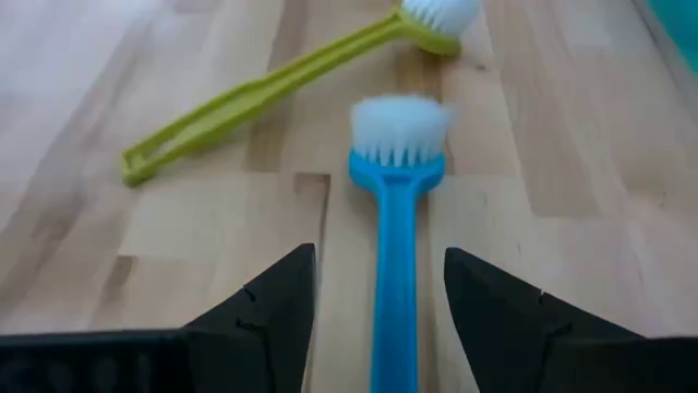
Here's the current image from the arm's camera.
(1) L/R offset to the blue brush at x=400, y=123 from the tips? No need to be exact.
Solution: Estimate: 9 mm to the right.
(2) Would the gripper still be short of the yellow brush at x=430, y=21 after advancing 300 mm in the direction it points?
Solution: no
(3) How much do the fingers need to go left or right to get in line with the yellow brush at x=430, y=21? No need to be exact.
Solution: My estimate is 30 mm to the right.
(4) Horizontal and vertical move so the jaws point at the handle at x=394, y=361? No need to be exact.
Solution: Correction is 2 mm to the right and 26 mm down.
(5) How far forward along the approach axis does the blue brush at x=400, y=123 sit relative to the gripper's fingertips? No need to be exact.
Solution: Roughly 46 mm ahead of the tips.
